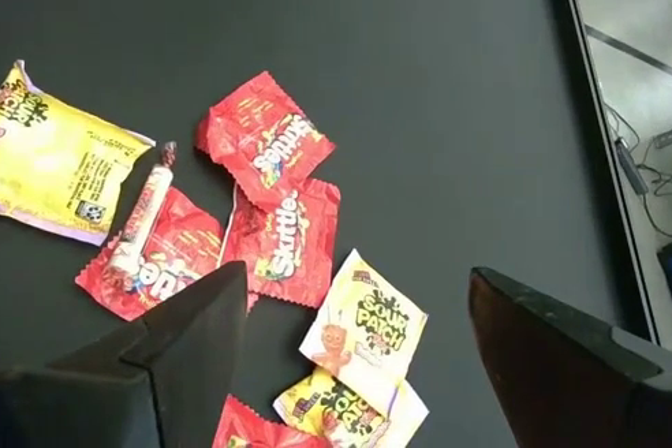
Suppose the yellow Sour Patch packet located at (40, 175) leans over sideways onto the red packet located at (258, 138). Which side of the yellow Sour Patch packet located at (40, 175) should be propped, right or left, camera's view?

right

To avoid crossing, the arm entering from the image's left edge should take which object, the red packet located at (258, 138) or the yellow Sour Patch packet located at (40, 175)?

the yellow Sour Patch packet

